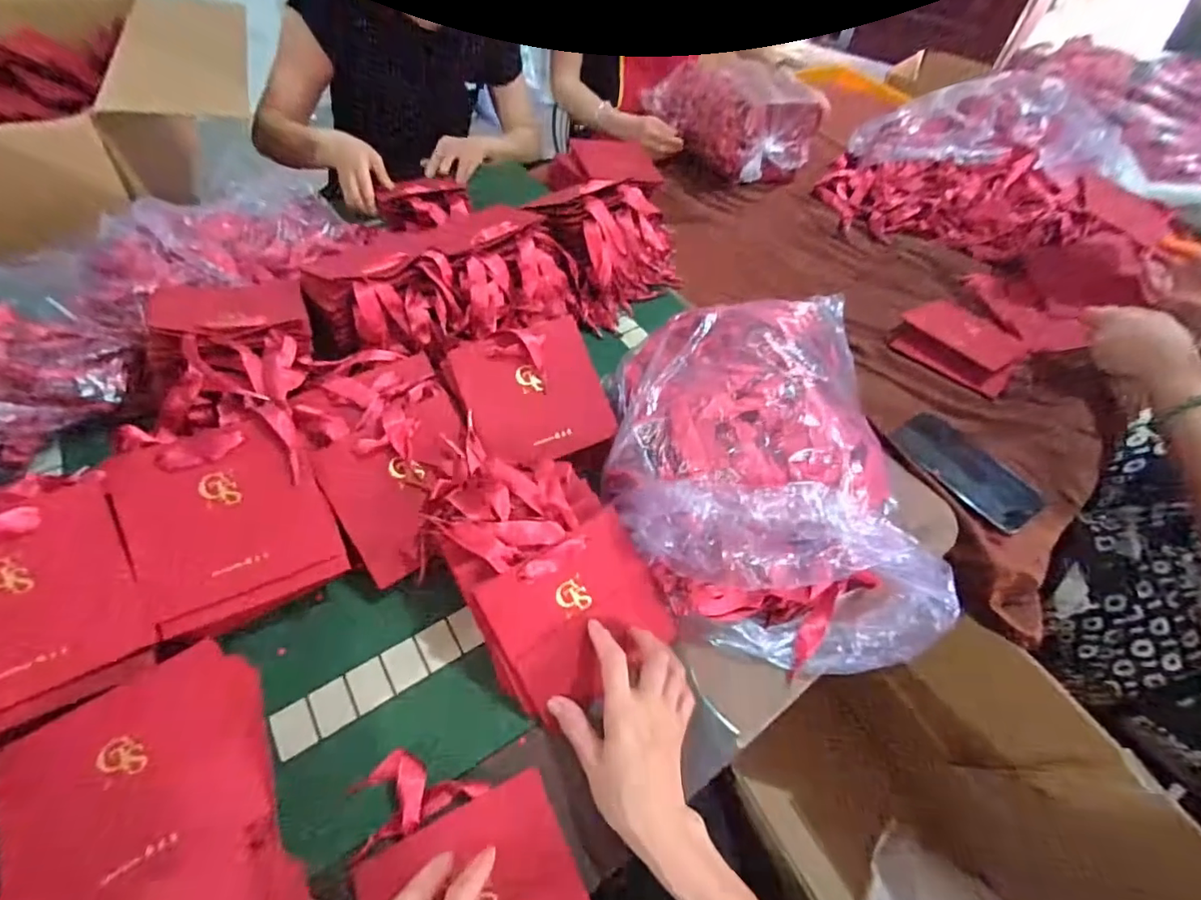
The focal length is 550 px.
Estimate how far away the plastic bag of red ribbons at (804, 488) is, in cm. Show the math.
Endpoints: (691, 309), (838, 673)
True size ≈ 39.8 cm
Size in the image = √((838 − 691)² + (673 − 309)²) = 393 px
Distance = focal length × true size / size in the image = 550 × 39.8 / 393 = 55.7 cm
